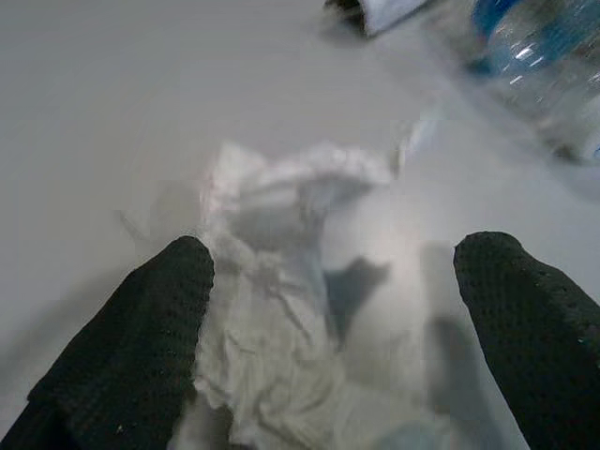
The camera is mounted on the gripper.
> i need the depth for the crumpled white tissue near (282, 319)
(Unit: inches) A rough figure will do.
4
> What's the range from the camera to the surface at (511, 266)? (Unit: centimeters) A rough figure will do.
8
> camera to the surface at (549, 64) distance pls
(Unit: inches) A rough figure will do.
6
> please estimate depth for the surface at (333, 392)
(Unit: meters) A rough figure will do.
0.09
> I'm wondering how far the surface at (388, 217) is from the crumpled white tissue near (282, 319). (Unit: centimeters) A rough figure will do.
6
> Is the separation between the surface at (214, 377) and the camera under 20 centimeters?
Yep.
